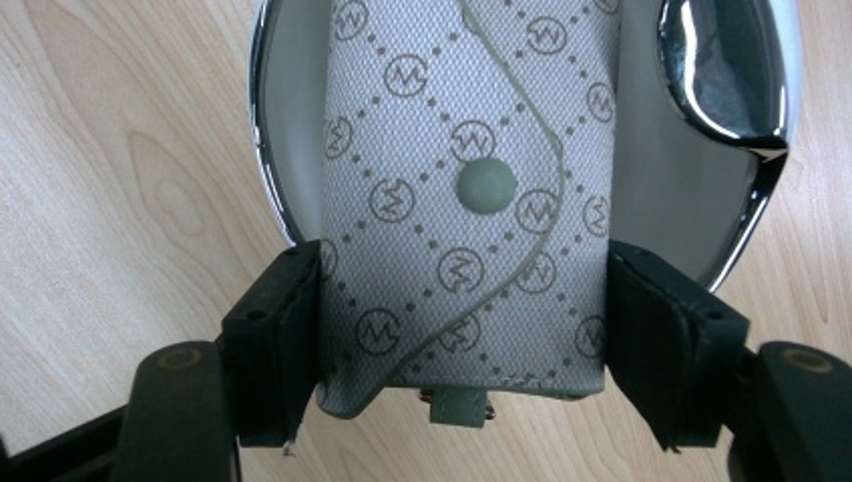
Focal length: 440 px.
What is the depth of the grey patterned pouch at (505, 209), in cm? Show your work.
Real span ≈ 5.3 cm
Edges: (323, 204), (606, 212)
Span in pixels = √((606 - 323)² + (212 - 204)²) = 283 px
Depth = focal length · real span / span in pixels = 440 · 5.3 / 283 = 8.2 cm
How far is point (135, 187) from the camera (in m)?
0.166
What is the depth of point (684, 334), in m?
0.067
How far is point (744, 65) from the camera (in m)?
0.079
